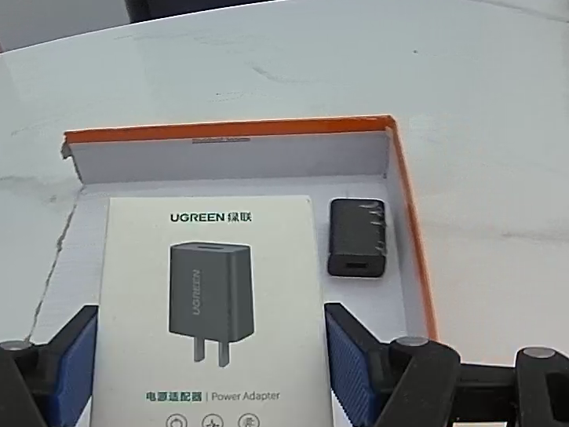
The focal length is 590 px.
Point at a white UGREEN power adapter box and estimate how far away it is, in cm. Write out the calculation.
Pixel: (211, 381)
Edges: (97, 337), (325, 337)
Size in the image = 325 - 97 = 228 px
Actual size: about 5.0 cm
Depth = focal length * actual size / size in the image = 590 * 5.0 / 228 = 12.9 cm
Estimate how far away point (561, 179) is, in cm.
36.7
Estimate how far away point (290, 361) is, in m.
0.121
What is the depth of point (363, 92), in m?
0.475
